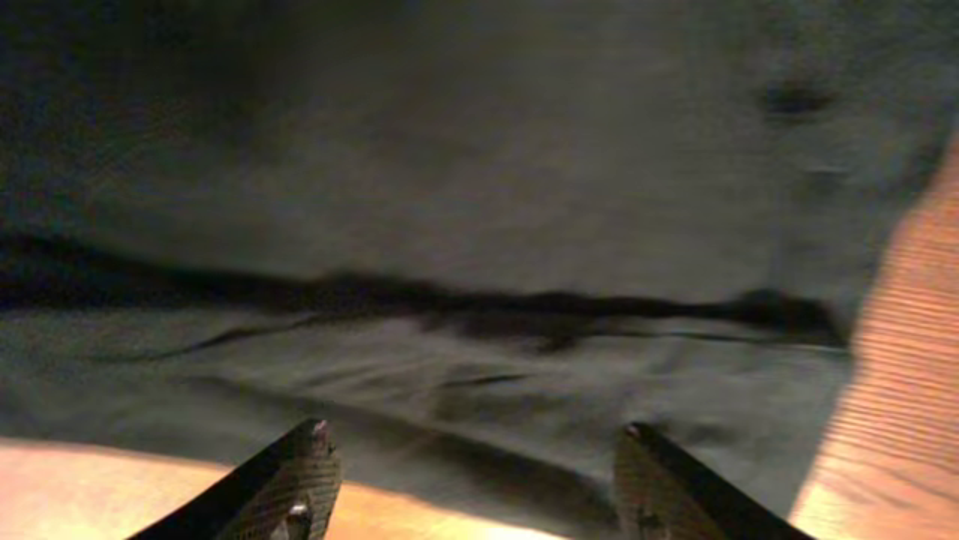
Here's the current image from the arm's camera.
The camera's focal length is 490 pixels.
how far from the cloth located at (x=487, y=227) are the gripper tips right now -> 7.7 cm
